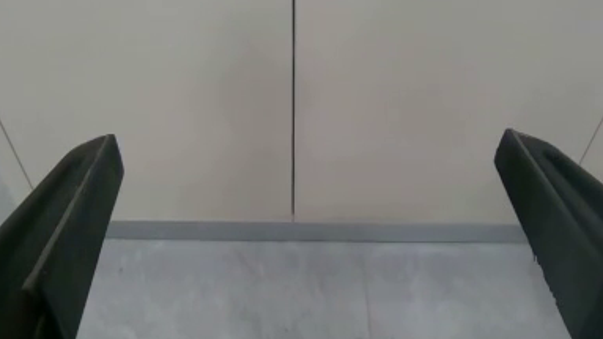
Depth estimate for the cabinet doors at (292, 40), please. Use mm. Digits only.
598
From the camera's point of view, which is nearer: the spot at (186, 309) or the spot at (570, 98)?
spot at (570, 98)
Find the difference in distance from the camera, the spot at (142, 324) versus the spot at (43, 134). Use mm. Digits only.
105
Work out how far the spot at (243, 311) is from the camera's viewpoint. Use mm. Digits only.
814
